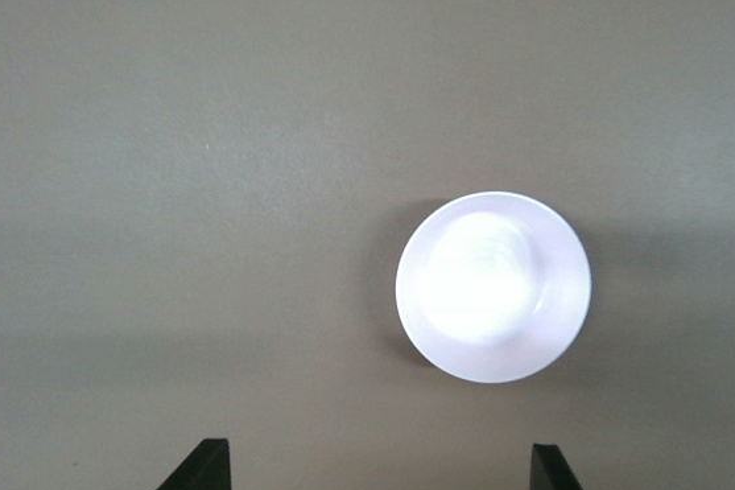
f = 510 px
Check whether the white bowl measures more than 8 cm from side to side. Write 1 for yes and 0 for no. 1
